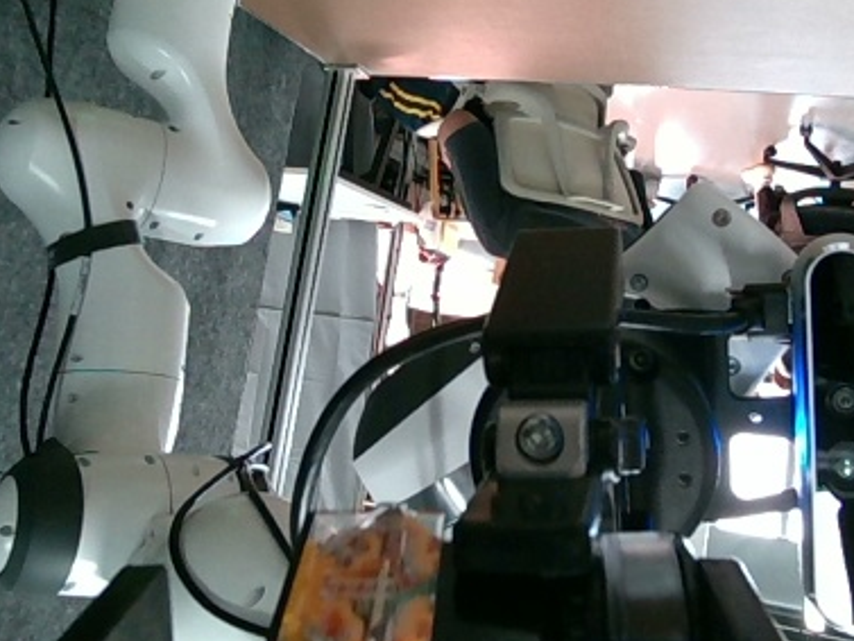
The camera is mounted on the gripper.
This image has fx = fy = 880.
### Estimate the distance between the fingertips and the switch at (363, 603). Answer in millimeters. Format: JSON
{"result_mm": 18}

